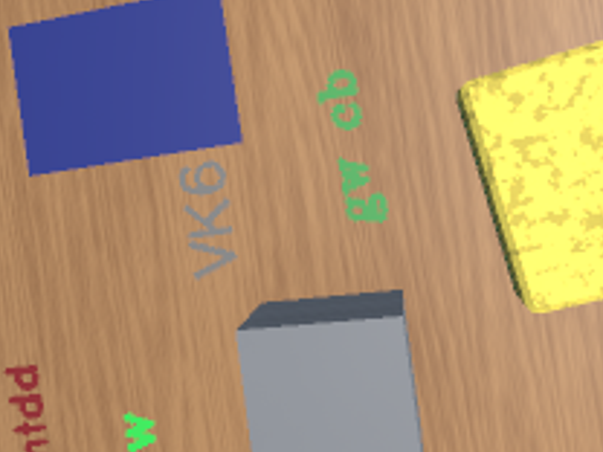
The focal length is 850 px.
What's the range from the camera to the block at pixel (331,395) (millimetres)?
about 234 mm
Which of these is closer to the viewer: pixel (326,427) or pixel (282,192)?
pixel (326,427)
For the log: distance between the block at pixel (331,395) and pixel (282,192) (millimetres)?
about 71 mm
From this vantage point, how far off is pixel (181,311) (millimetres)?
about 283 mm
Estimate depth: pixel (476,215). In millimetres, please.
about 270 mm
